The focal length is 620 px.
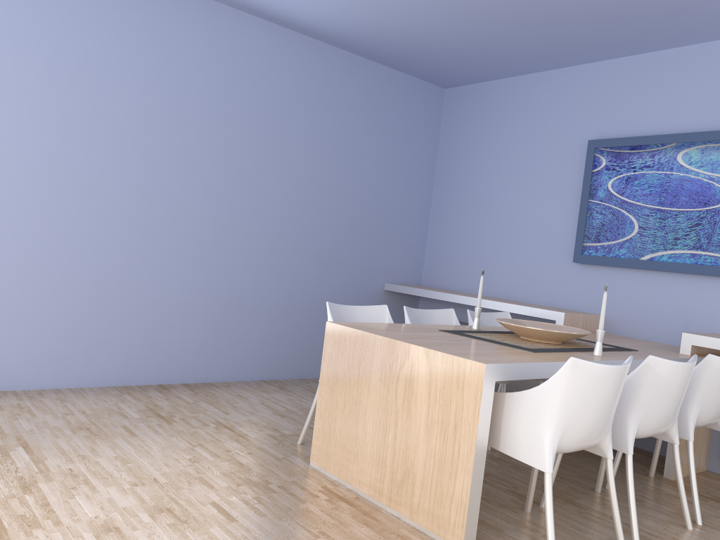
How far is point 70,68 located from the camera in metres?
3.80

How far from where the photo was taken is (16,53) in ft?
11.9

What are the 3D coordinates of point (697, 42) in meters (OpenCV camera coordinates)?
(2.20, -1.48, 4.06)

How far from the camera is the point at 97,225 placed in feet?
13.1

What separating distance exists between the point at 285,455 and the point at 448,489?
3.52 feet

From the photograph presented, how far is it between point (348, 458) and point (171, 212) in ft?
7.45

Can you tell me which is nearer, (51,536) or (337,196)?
(51,536)

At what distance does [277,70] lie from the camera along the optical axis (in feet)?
15.4

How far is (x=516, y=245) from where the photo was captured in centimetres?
507

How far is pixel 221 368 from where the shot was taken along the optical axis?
4.63 metres

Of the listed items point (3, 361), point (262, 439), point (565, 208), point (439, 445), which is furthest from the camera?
point (565, 208)

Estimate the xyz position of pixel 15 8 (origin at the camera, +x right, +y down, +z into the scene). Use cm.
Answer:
(-198, -151, 359)

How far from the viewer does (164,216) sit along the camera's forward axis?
4.25 metres

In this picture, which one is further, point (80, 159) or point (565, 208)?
point (565, 208)

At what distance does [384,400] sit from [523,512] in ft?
2.70

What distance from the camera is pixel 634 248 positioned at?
423cm

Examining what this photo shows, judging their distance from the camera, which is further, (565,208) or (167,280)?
(565,208)

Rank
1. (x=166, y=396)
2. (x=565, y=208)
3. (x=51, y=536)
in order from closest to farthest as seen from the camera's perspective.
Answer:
(x=51, y=536), (x=166, y=396), (x=565, y=208)

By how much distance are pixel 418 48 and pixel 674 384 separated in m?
3.20

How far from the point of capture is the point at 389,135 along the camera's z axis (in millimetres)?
5447

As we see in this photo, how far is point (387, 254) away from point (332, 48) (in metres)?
1.79

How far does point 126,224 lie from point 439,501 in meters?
2.77

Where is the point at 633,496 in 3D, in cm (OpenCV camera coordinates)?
(113, 94, 259)
